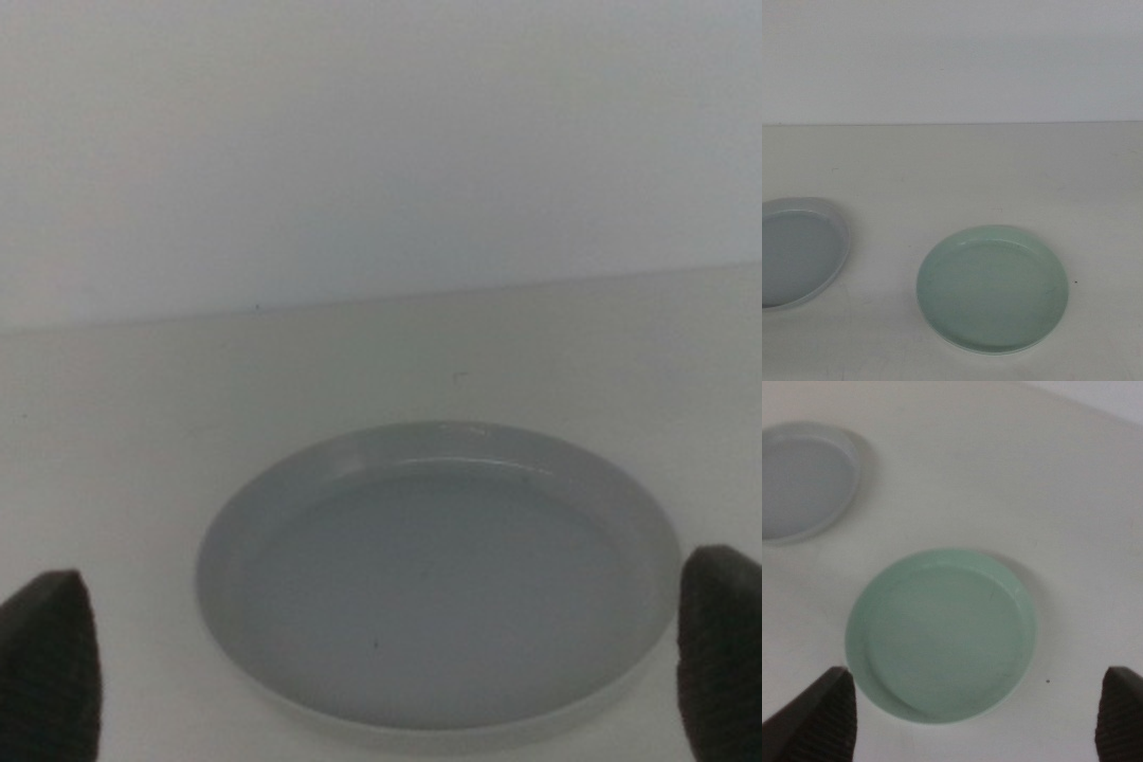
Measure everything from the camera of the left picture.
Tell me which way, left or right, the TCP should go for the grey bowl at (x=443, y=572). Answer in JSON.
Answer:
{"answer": "right"}
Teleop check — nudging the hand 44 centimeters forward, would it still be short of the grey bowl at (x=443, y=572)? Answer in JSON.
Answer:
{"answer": false}
